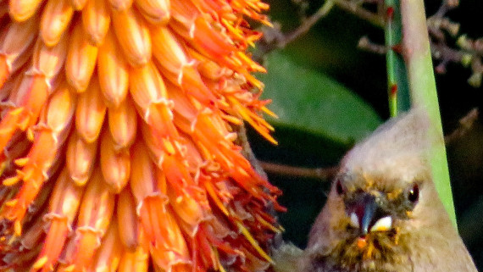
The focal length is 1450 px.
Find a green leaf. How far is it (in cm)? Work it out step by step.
Pixel: (315, 102)
Endpoints: (263, 74), (369, 132)
Size in pixels = sqrt((369 - 263)^2 + (132 - 74)^2) = 121 px
Actual size ≈ 4.6 cm
Depth = focal length * actual size / size in pixels = 1450 * 4.6 / 121 = 55.1 cm
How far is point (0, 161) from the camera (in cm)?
37.6
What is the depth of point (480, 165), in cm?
62.6
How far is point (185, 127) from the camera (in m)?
0.380
